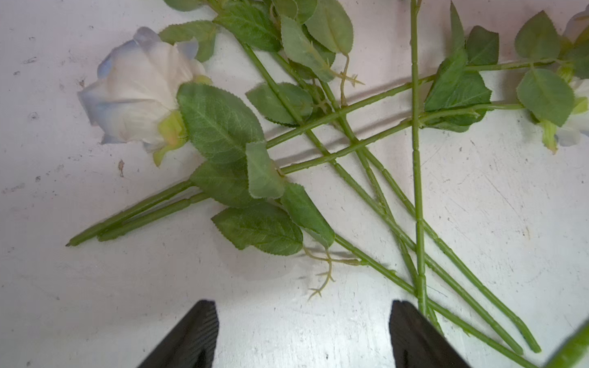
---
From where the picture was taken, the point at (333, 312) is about 194 millimetres away.
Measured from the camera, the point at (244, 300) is 186 millimetres away.
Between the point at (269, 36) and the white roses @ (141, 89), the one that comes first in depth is the white roses @ (141, 89).
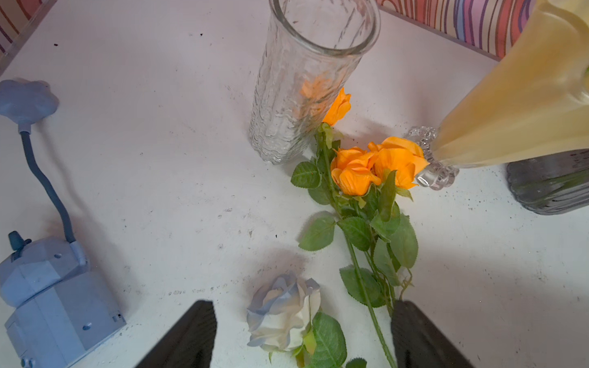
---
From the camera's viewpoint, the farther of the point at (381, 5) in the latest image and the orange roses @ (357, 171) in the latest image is the point at (381, 5) in the latest image.
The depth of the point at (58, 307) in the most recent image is 215 millimetres.
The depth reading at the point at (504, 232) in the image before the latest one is 229 millimetres.
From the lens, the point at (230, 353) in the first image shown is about 180 millimetres away.
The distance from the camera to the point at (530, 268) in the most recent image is 391 millimetres.
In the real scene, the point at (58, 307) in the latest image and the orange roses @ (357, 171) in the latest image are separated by 285 millimetres, point to point.
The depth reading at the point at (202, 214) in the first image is 190 millimetres.
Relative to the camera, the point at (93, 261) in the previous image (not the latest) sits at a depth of 174 millimetres.
